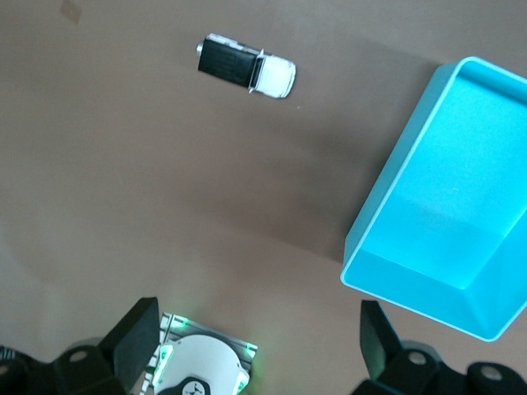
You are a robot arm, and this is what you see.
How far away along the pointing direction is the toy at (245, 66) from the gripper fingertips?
Around 31 cm
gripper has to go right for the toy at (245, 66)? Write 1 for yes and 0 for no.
0
